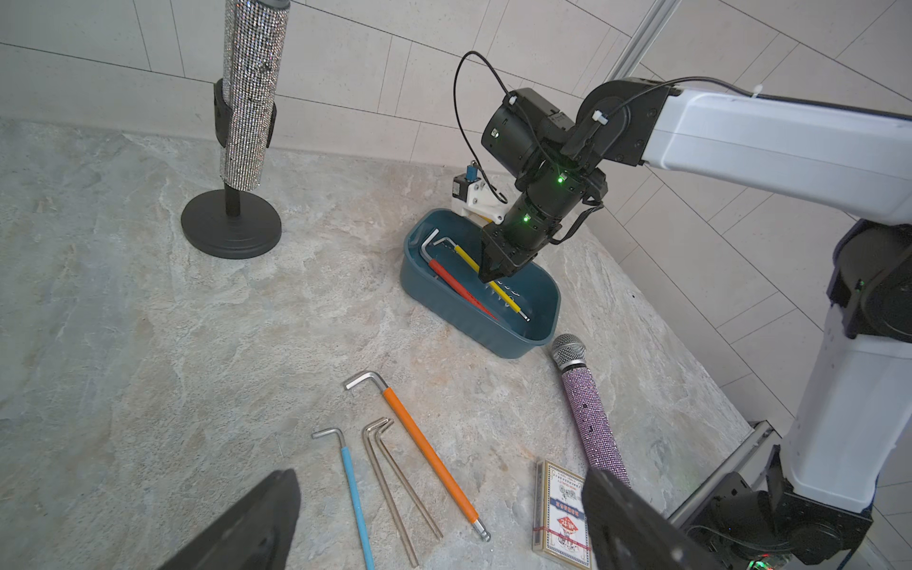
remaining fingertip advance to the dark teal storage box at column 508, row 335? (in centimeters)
28.2 centimeters
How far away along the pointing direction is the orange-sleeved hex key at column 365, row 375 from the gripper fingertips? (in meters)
0.216 meters
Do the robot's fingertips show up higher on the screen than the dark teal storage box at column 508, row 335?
no
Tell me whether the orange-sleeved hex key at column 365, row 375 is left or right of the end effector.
left
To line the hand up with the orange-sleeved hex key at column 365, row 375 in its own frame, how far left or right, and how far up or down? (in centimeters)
left by 8.7 centimeters; down by 14.4 centimeters
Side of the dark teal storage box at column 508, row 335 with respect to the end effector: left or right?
right
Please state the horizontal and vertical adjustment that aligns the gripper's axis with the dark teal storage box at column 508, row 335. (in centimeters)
right by 8.2 centimeters; down by 14.0 centimeters
